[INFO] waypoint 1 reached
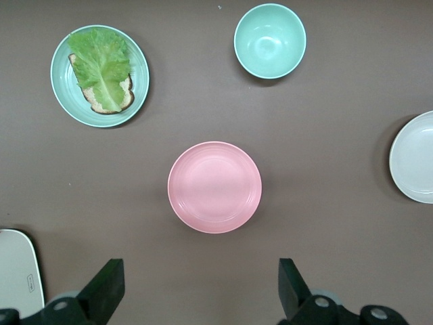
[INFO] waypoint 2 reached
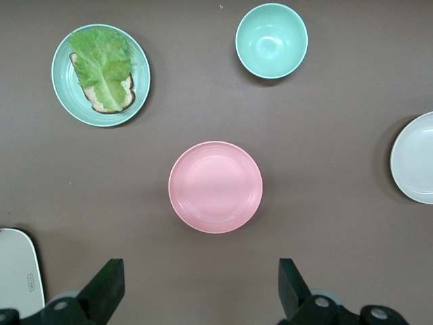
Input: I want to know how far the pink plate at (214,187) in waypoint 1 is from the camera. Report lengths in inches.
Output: Close to 22.6 inches.
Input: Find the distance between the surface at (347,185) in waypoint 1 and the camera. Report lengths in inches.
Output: Estimated at 22.6 inches.
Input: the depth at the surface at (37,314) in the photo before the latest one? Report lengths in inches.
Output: The surface at (37,314) in the photo before the latest one sits about 4.1 inches away.
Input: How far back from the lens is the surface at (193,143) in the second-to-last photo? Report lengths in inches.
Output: Depth: 22.3 inches.
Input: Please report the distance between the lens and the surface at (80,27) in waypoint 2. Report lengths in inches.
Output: Depth: 21.2 inches.
